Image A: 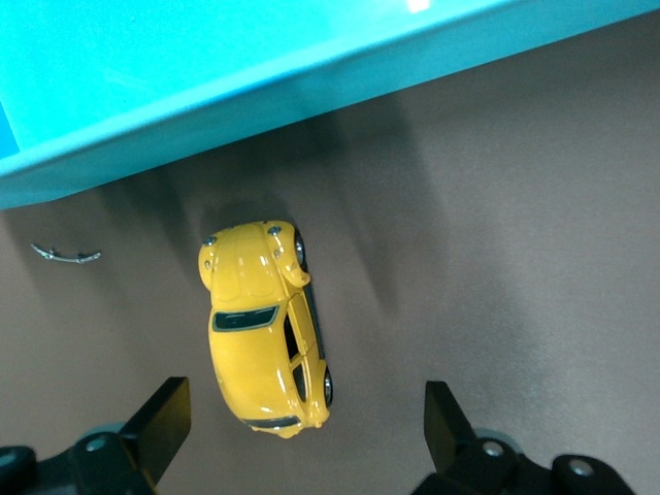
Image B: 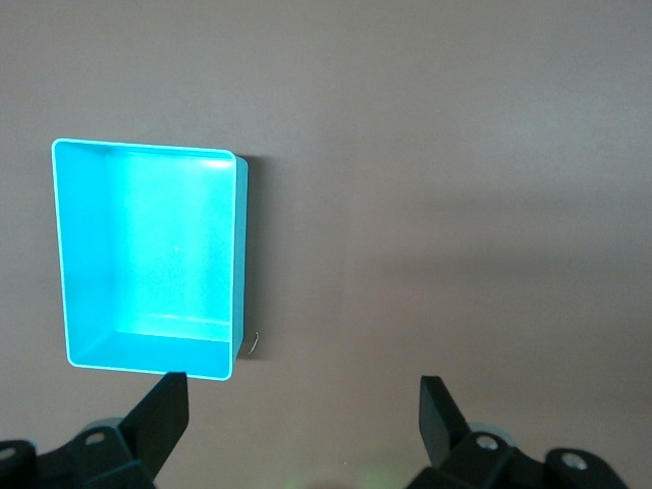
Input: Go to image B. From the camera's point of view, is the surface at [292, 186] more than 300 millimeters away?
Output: yes
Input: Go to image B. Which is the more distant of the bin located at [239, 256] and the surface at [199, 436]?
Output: surface at [199, 436]
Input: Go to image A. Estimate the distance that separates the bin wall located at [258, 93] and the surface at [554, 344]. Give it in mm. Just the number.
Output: 166
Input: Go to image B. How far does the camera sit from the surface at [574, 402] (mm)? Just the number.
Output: 661
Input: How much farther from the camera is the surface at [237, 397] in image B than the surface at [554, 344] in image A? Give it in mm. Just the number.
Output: 501
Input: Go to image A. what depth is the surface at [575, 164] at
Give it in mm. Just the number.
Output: 164
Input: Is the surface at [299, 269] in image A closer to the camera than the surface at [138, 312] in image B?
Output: yes
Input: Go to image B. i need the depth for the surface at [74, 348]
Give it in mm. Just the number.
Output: 567
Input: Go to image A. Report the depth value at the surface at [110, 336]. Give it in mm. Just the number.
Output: 223
